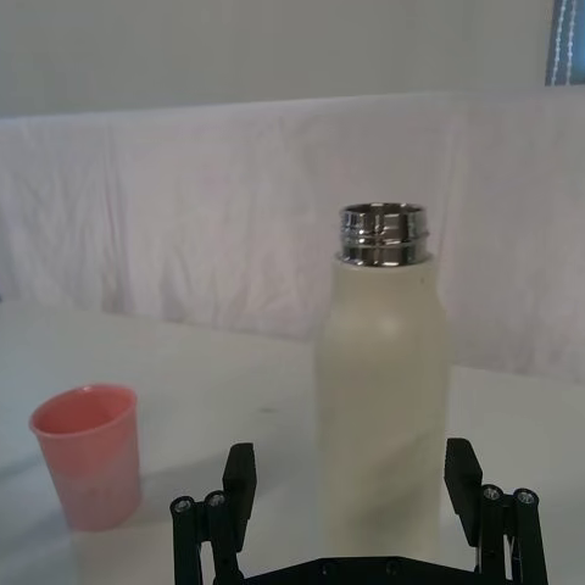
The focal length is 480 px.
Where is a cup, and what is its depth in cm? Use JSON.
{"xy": [90, 455], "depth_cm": 30.8}
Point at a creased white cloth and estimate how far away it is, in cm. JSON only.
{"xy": [183, 206], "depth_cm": 72.4}
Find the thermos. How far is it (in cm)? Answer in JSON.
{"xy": [380, 396], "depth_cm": 20.7}
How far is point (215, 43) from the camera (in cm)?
88.4
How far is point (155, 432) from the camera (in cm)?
44.7
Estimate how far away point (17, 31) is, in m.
1.05
